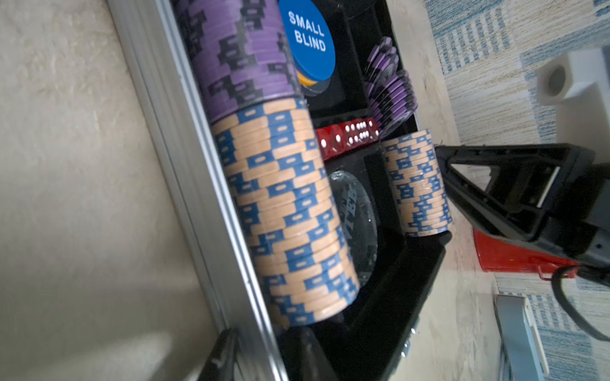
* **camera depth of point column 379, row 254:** 18.9 cm
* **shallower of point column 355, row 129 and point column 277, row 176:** point column 277, row 176
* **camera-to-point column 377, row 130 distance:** 19.4 cm
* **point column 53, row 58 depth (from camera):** 7.0 cm
